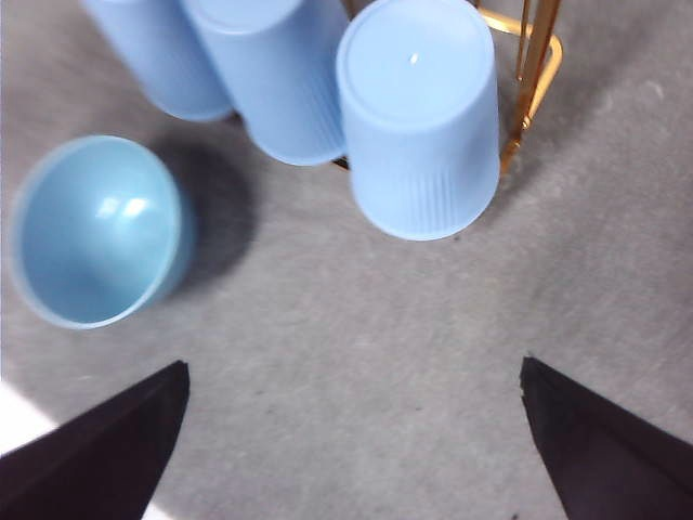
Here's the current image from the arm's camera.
Could you estimate how far the bowl @ column 104, row 230 is from the fingertips of the gripper in mm? Format: JSON
=> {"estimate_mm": 295}
